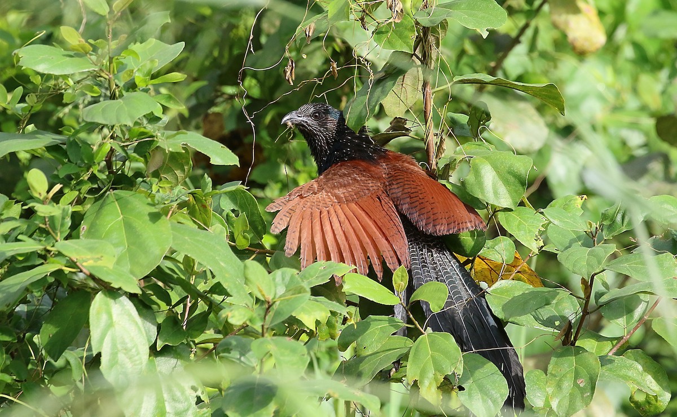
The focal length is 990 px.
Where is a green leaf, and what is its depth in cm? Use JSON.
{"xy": [528, 88], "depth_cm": 85.4}
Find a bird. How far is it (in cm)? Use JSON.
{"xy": [390, 230], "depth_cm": 91.1}
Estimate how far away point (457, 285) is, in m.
0.934
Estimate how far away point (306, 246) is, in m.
0.850
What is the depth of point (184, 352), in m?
0.755
